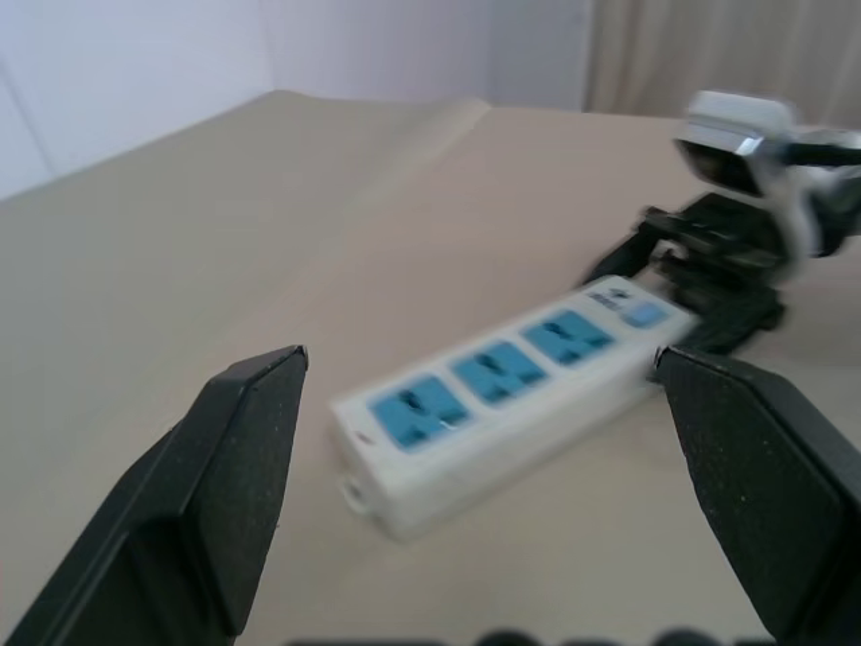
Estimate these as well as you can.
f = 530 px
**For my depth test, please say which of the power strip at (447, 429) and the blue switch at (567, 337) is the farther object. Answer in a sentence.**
Of the pair the power strip at (447, 429) and the blue switch at (567, 337), the one farther out is the blue switch.

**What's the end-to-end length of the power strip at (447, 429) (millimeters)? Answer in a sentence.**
Physically, the power strip at (447, 429) is about 193 millimeters in length.

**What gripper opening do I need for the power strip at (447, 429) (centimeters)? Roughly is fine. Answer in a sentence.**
The power strip at (447, 429) has a width of 7 centimeters.

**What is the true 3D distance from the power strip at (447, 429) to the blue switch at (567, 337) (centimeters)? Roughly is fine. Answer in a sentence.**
The distance separating the power strip at (447, 429) and the blue switch at (567, 337) is roughly 9 centimeters.

